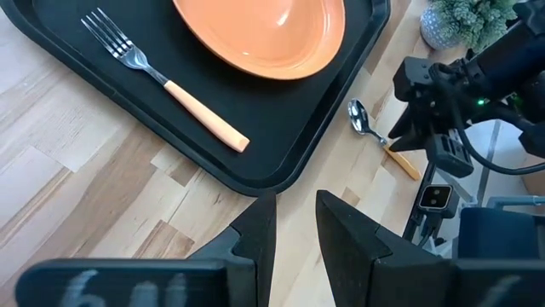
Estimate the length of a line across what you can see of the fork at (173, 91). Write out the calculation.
Actual span ≈ 21.1 cm
Edges: (87, 15), (241, 151)
Apparent span = √((241 − 87)² + (151 − 15)²) = 205 px
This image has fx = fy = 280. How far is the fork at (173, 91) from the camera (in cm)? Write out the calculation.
Distance from the camera = focal length × actual span ÷ apparent span = 280 × 21.1 ÷ 205 = 28.8 cm
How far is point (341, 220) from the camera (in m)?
0.079
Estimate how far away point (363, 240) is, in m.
0.067
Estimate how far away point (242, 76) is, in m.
0.348
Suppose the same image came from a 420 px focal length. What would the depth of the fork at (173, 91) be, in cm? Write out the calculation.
Distance from the camera = focal length × actual span ÷ apparent span = 420 × 21.1 ÷ 205 = 43.2 cm
